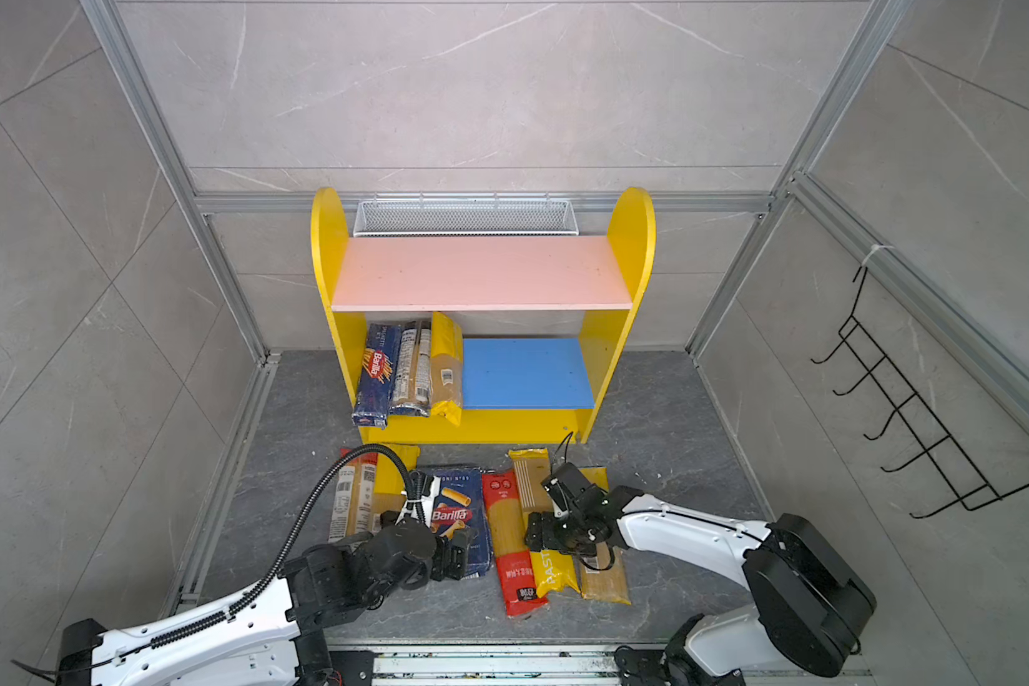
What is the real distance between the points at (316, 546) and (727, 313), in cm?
110.5
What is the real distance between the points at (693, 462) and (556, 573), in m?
0.436
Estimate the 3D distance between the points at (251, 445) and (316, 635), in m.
0.509
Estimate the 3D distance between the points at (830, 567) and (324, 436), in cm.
91.4
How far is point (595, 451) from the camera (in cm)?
103.4
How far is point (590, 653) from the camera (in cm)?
78.4
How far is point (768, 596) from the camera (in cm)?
44.4
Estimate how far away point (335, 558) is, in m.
0.527
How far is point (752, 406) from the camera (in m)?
1.102
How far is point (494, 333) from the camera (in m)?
1.206
